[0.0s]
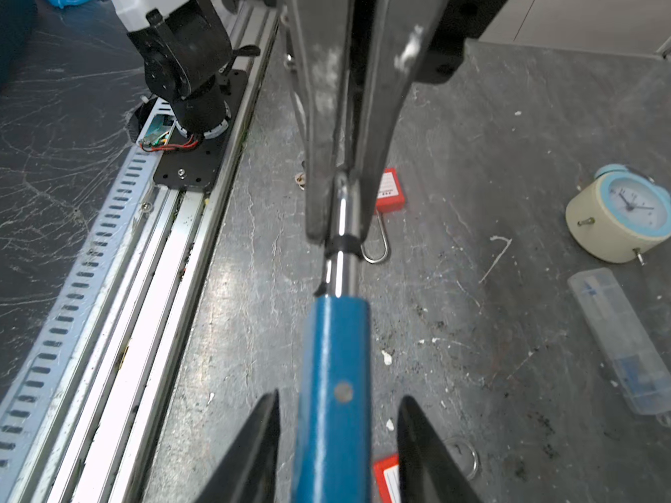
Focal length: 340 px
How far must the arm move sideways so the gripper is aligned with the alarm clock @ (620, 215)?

Around 11.7 in to the right.

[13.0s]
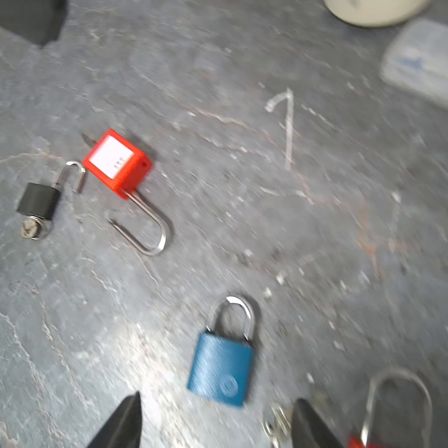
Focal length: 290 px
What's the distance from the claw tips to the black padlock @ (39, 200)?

9.7 in away.

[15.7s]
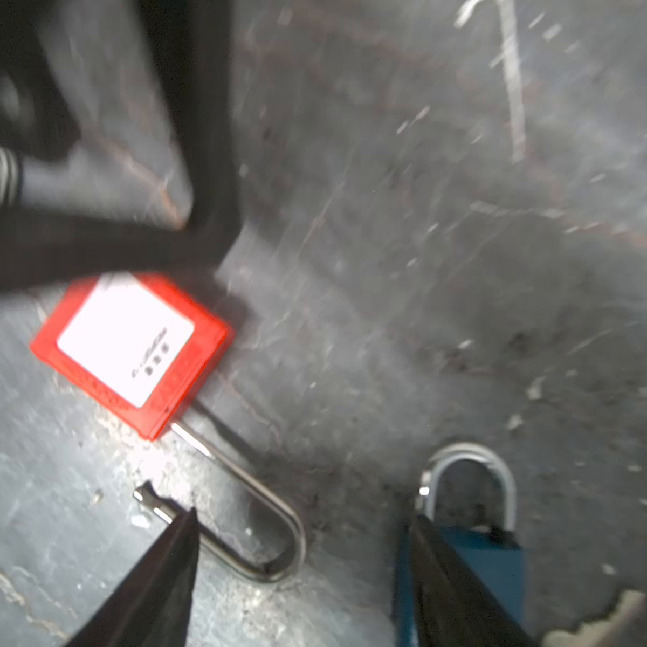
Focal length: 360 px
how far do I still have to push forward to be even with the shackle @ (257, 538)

Roughly 0.7 in.

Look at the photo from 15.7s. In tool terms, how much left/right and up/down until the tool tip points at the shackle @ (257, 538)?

Move 0.6 in to the left and 1.1 in down.

